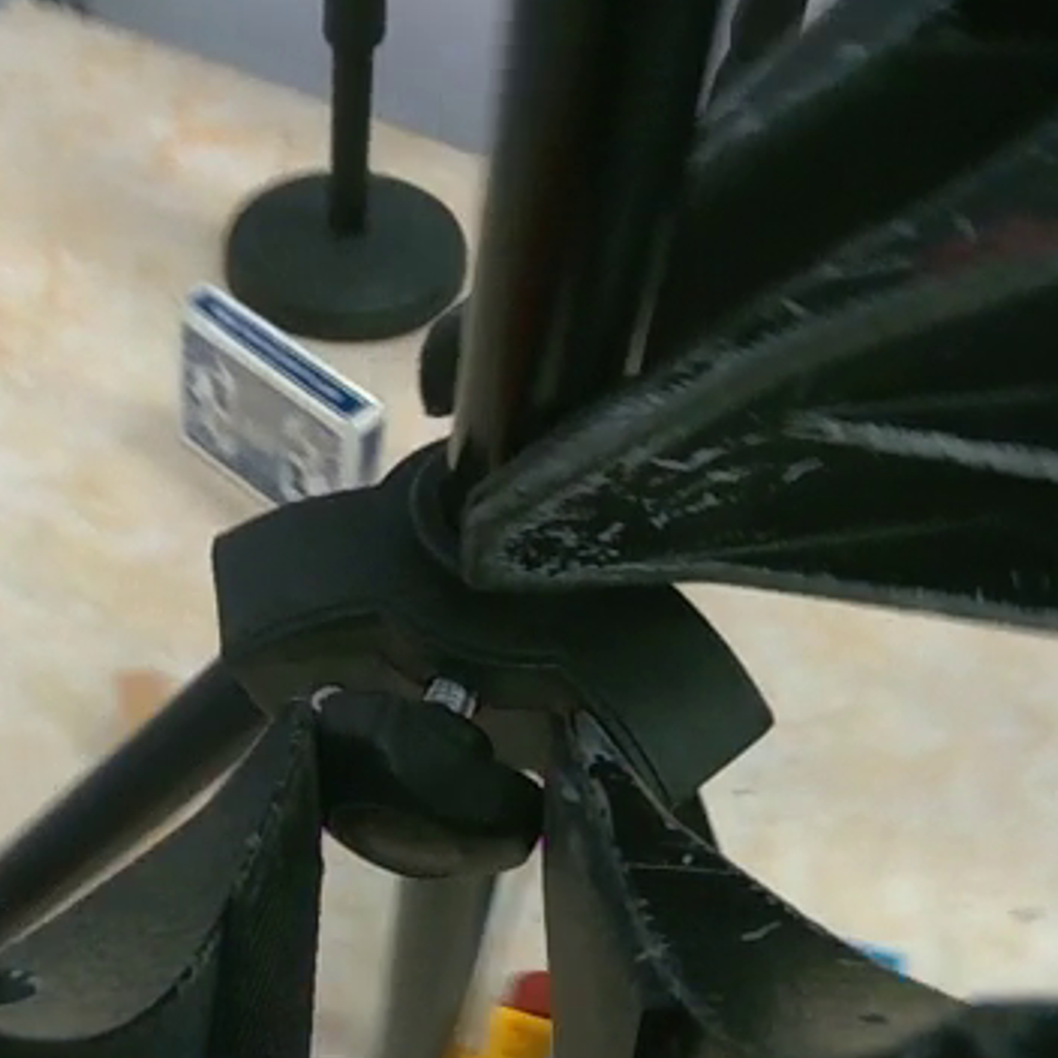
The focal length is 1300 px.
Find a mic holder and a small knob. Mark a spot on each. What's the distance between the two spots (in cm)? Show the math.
Mic holder: at (347, 247), depth ≈ 57.0 cm
Small knob: at (431, 801), depth ≈ 13.9 cm
Gap in the image plane ≈ 17.2 cm
Depth gap = 57.0 - 13.9 = 43.1 cm
Distance = √(gap in the image plane² + depth gap²) = √(17.2² + 43.1²) = 46.4 cm
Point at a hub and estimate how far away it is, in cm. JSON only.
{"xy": [347, 590], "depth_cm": 15.2}
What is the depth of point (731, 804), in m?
0.426
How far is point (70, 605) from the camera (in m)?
0.458
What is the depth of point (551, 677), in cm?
14.8
